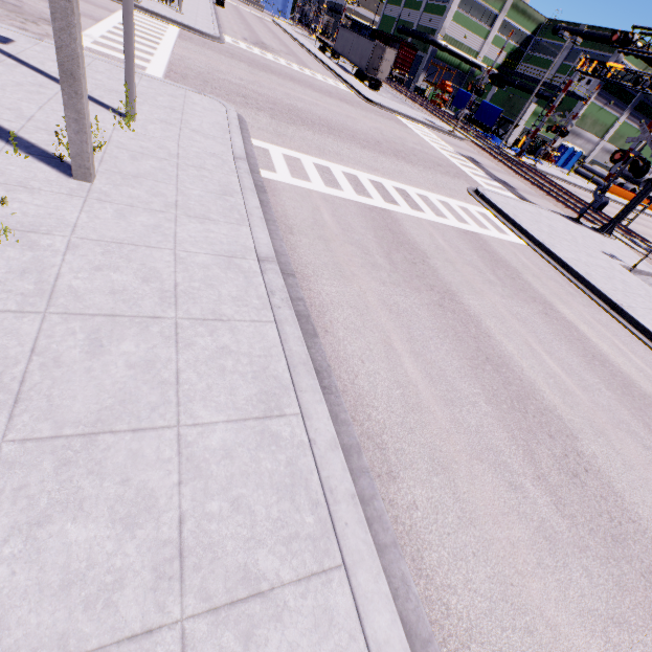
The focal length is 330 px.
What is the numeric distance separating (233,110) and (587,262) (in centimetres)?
1446

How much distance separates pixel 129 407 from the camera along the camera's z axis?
3.11 metres

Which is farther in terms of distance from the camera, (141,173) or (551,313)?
(551,313)

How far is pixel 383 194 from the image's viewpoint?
37.2 ft

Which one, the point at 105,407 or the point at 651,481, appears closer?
the point at 105,407

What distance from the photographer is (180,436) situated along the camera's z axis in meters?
3.08

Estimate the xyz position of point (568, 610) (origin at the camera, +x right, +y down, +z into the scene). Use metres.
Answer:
(2.52, 2.95, 3.45)

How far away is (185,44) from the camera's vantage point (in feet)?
58.8

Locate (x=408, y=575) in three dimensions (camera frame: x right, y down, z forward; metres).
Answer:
(0.77, 2.32, 3.10)

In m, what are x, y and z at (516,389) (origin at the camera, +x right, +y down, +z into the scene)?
(3.38, 1.13, 5.92)

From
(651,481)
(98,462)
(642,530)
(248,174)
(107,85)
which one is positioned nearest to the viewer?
(98,462)

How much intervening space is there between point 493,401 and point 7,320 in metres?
6.39

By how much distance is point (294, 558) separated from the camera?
271cm

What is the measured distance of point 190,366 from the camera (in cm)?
365

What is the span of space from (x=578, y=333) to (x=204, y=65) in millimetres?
18954

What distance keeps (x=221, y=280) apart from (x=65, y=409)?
2.49 m

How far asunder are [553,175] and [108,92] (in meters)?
42.1

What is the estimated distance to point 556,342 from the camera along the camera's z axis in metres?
7.82

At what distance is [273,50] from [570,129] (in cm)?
4367

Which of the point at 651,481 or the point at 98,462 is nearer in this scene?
the point at 98,462

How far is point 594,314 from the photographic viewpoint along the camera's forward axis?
33.2ft

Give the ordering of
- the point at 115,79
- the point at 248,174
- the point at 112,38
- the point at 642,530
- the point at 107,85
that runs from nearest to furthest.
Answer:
1. the point at 642,530
2. the point at 248,174
3. the point at 107,85
4. the point at 115,79
5. the point at 112,38

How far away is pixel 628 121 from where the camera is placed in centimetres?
4931
